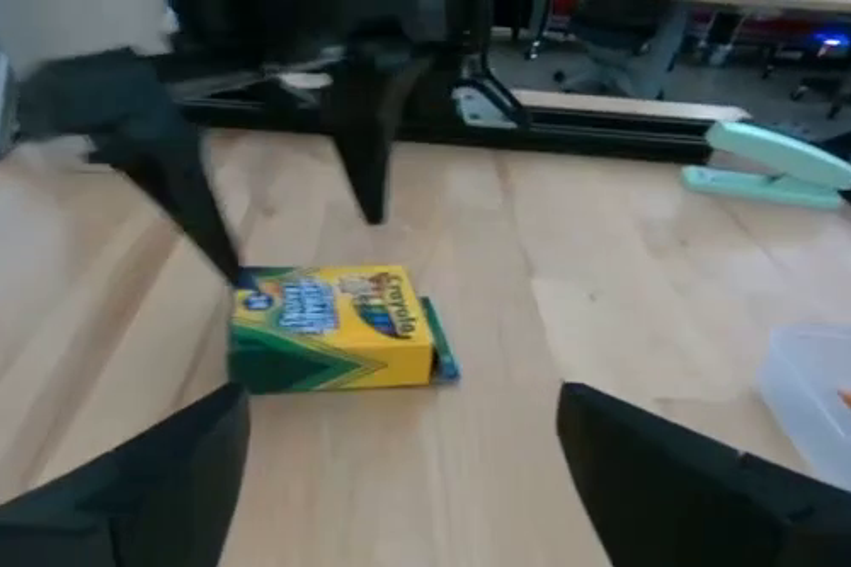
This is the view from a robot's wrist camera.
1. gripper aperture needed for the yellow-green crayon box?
0.097 metres
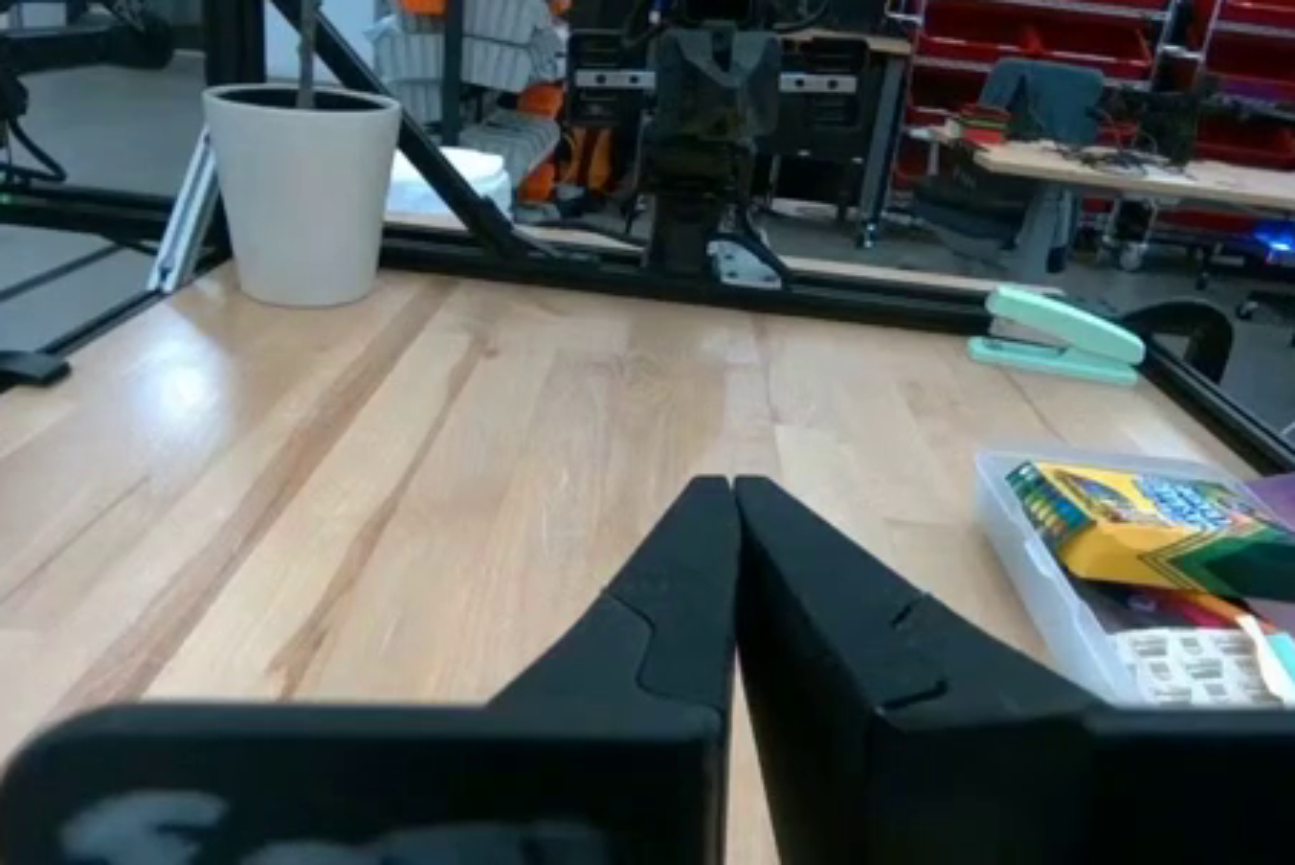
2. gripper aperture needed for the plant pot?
0.107 metres
